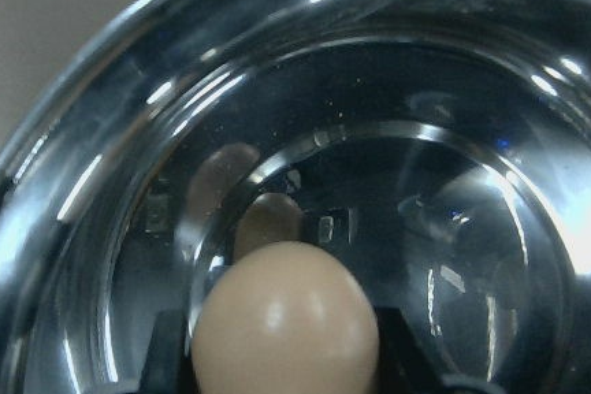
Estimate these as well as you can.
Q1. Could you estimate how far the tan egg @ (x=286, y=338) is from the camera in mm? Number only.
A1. 128

